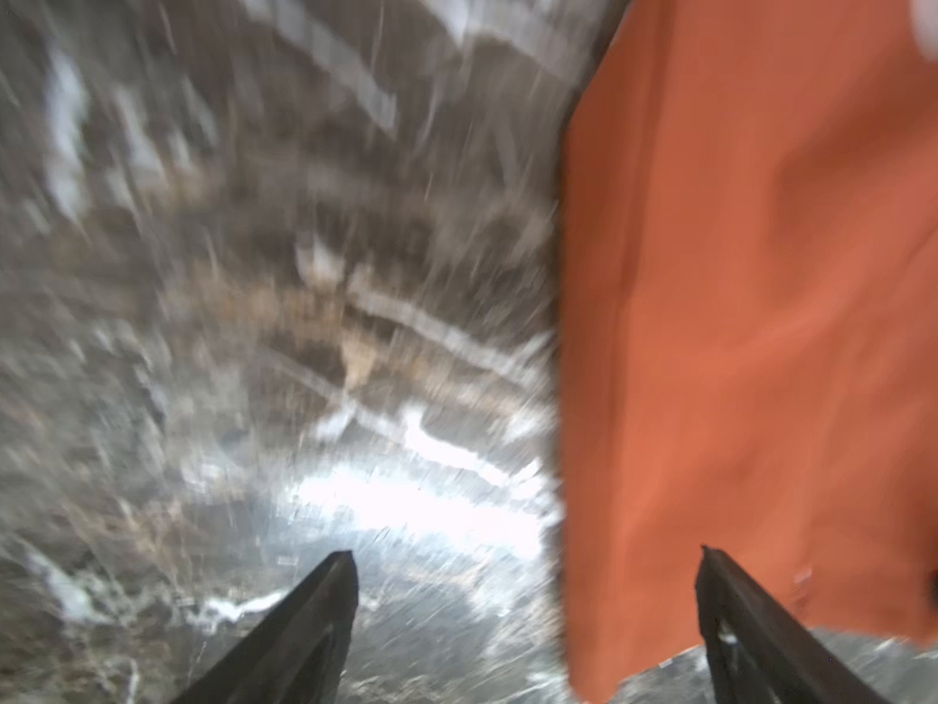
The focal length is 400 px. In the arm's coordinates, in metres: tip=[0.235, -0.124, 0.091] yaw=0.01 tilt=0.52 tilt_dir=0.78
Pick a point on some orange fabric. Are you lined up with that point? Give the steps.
Orange fabric: pixel (735, 389)
Where the gripper would land: (452, 452)
Error right in the picture ≈ 0.127 m
Error up in the picture ≈ 0.023 m
Picture right, in the arm's axes = (cos(yaw), sin(yaw)) = (cos(0.01), sin(0.01)) = (1.000, 0.010)
Picture up, in the arm's axes = (-sin(yaw), cos(yaw)) = (-0.010, 1.000)
Move = error right * picture right + error up * picture up = 0.127 * (1.000, 0.010) + 0.023 * (-0.010, 1.000) = (0.127, 0.024) m
Target = tip + move = (0.235, -0.124) + (0.127, 0.024) = (0.362, -0.100) m
Distance to move = sqrt(0.127^2 + 0.024^2) = 0.129 m
Lined up (within 0.02 m)? 0.129 >= 0.02, so no
